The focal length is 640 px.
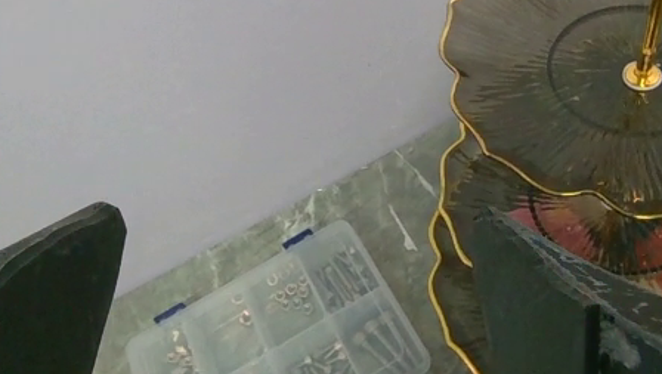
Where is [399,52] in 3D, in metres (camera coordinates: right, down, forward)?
(0.056, -0.110, 0.515)

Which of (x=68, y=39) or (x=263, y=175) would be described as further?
(x=263, y=175)

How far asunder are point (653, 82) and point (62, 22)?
1.091ft

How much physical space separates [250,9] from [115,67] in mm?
99

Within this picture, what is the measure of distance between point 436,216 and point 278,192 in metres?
0.144

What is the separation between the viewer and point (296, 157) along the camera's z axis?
0.557 m

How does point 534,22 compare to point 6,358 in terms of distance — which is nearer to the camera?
point 6,358

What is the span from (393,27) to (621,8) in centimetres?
21.0

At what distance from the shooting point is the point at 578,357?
91mm

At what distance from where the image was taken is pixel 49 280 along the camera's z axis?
11.0cm

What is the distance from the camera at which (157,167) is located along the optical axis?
0.505m

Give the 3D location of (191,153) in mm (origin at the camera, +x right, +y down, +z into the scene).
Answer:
(-112, -27, 506)

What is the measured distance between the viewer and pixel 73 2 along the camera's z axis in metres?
0.380

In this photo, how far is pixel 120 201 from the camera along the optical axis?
1.694 feet

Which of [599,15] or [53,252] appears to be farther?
[599,15]

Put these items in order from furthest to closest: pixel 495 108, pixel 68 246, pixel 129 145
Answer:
pixel 129 145
pixel 495 108
pixel 68 246

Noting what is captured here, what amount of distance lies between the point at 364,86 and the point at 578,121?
10.53 inches

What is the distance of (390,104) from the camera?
55.5cm

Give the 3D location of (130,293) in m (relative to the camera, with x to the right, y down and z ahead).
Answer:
(-0.182, 0.096, 0.584)

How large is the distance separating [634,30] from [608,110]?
0.175 ft

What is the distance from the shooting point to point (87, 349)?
5.08 inches

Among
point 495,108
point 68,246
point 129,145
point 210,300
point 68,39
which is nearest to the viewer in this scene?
point 68,246

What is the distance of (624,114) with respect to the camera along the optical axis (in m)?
0.276
